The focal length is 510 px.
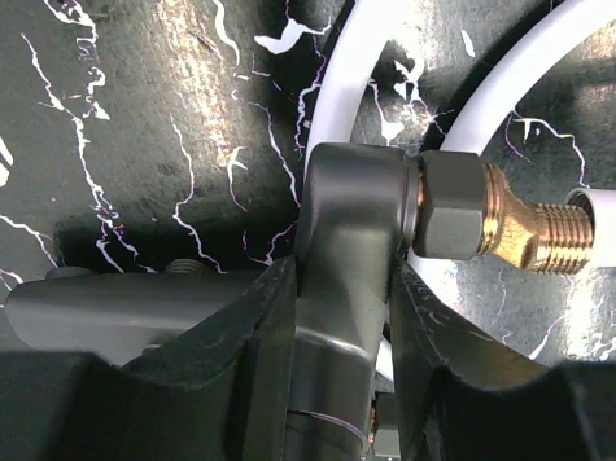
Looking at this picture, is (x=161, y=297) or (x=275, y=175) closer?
(x=161, y=297)

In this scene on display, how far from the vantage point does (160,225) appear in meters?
0.200

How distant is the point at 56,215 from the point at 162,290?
5.9 centimetres

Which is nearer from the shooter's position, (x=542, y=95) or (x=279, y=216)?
(x=542, y=95)

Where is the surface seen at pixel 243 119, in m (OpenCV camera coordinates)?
(-0.022, -0.039, 0.176)

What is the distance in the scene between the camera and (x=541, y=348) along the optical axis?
255 mm

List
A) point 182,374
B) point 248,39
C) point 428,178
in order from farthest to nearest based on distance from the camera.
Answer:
1. point 248,39
2. point 428,178
3. point 182,374

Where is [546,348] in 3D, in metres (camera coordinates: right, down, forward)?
(0.123, 0.061, 0.255)

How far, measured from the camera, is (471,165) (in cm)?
12.4

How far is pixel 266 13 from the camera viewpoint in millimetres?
156

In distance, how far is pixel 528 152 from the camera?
188mm

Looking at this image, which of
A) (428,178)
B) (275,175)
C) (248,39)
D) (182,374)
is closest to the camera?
(182,374)

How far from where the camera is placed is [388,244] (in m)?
0.127

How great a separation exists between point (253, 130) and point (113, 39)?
2.05 inches

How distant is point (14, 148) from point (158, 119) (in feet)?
0.166

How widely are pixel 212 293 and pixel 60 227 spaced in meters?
0.074

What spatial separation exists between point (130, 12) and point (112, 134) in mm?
43

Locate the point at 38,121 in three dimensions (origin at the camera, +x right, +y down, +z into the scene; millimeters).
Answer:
(-90, -37, 174)

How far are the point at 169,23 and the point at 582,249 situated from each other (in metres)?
0.138

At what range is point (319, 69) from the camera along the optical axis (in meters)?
0.167

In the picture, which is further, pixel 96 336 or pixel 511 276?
pixel 511 276

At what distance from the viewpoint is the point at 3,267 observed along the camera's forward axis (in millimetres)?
209

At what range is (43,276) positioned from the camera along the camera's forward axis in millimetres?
212
